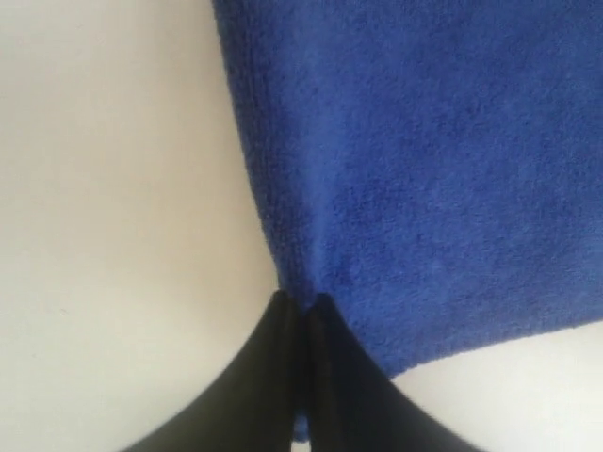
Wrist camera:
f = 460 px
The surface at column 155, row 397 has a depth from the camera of 14 cm.
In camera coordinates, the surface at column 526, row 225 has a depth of 15 cm.
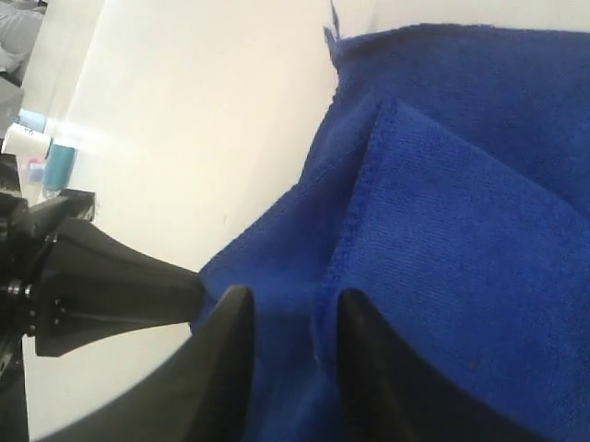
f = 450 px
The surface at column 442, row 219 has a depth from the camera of 15 cm.
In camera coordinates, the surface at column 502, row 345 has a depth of 13 cm.
